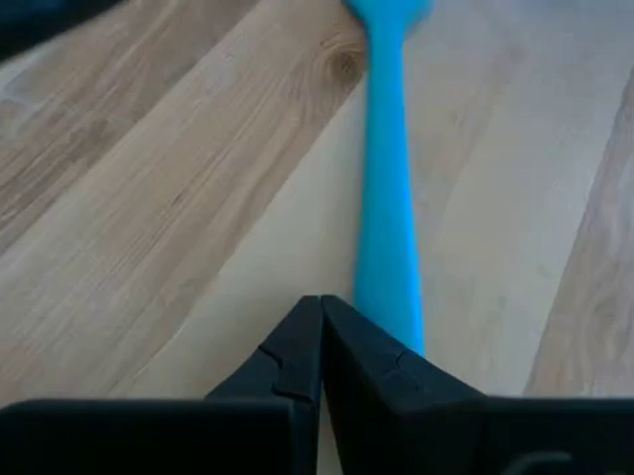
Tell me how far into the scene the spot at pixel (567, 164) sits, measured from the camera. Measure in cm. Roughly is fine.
Roughly 15 cm.
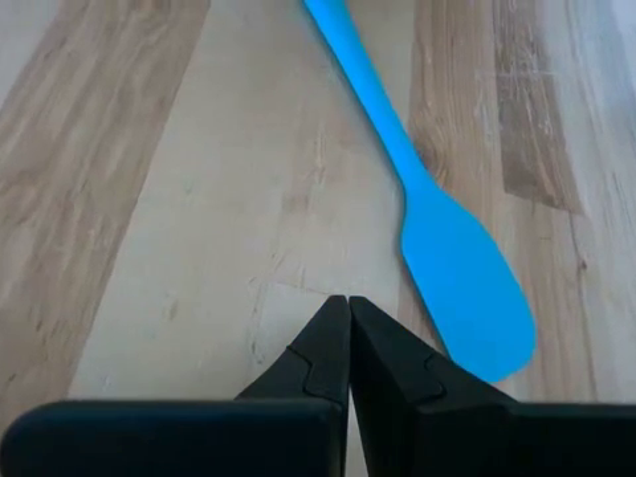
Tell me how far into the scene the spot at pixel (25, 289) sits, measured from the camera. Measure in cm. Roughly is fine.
Roughly 11 cm.
